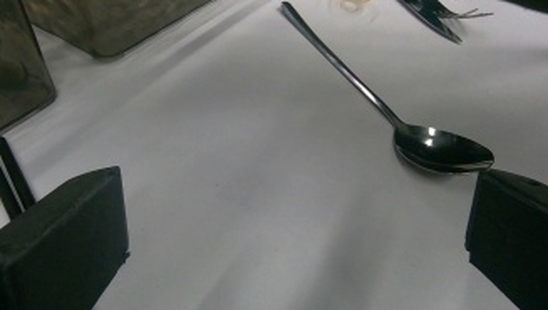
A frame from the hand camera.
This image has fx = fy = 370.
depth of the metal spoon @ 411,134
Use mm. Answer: 194
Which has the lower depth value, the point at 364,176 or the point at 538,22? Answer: point at 364,176
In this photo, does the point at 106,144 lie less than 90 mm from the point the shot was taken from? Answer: no
